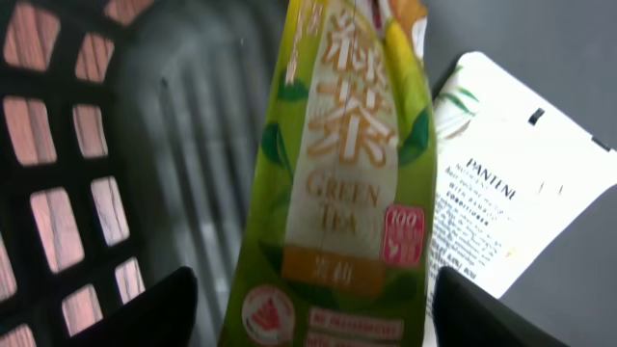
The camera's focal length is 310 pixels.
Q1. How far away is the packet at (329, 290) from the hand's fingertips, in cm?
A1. 1.6 cm

